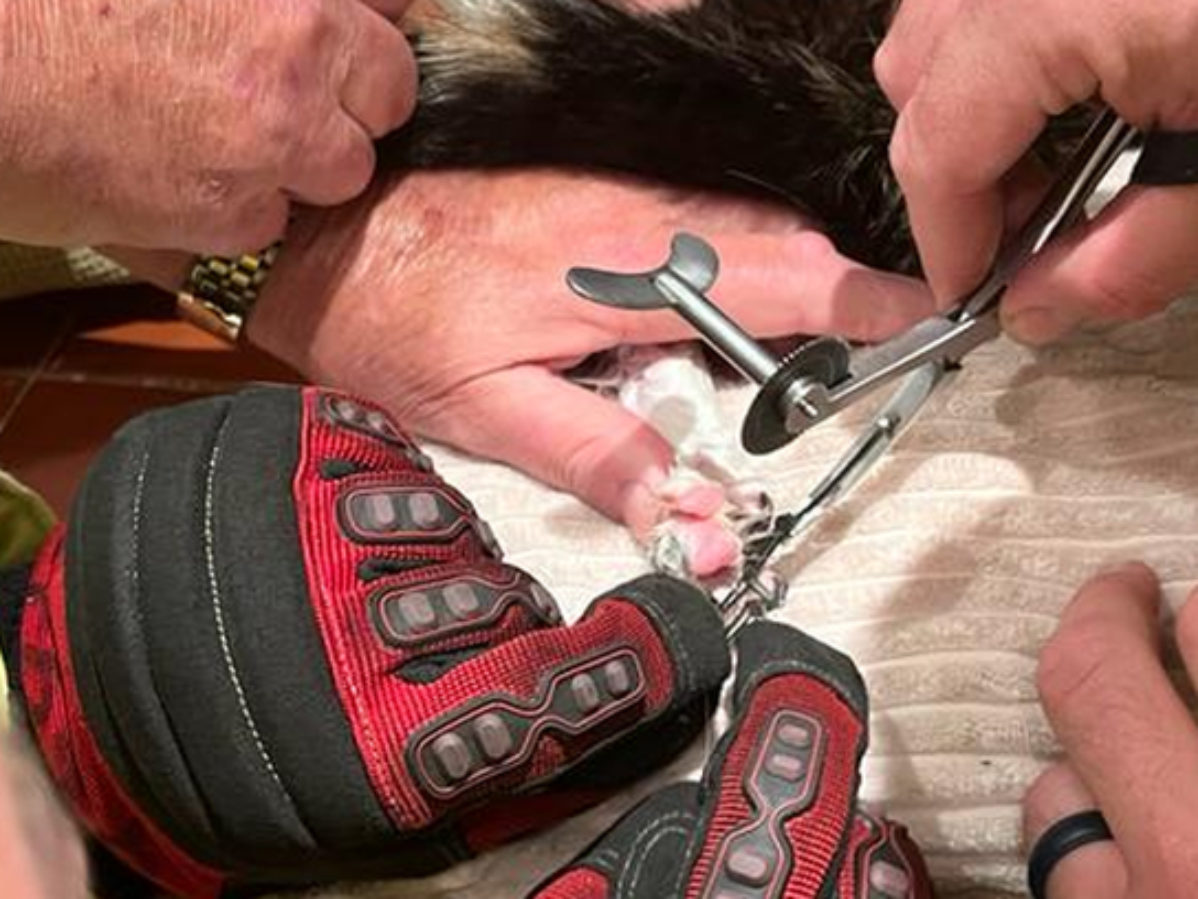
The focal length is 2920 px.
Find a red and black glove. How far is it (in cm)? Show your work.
Position in the image: (327, 659)
Opposite edges: (23, 607), (710, 712)
Span in pixels = √((710 − 23)² + (712 − 607)²) = 695 px
Physical span ≈ 13.6 cm
Distance from the camera = focal length × physical span ÷ span in pixels = 2920 × 13.6 ÷ 695 = 57.1 cm
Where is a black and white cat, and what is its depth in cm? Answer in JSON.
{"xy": [641, 80], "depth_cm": 71.1}
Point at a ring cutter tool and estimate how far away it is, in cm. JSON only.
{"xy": [978, 313], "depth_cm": 61.8}
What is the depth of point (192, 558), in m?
0.57
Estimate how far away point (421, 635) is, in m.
0.57
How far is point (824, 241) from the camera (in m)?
0.70
